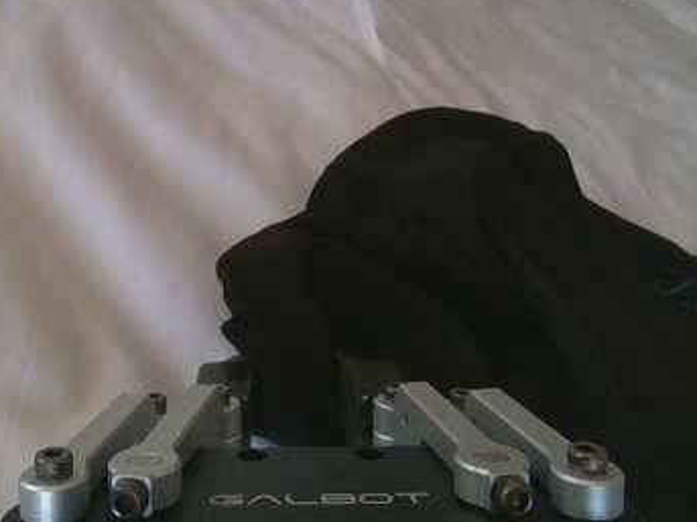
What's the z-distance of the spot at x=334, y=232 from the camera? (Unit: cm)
around 26.9 cm
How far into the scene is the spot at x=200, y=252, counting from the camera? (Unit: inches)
around 10.1 in
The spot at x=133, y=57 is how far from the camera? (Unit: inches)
around 13.1 in
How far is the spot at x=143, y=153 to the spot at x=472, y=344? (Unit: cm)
around 13.2 cm
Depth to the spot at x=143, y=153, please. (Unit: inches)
around 11.1 in
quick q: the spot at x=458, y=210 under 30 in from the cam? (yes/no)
yes
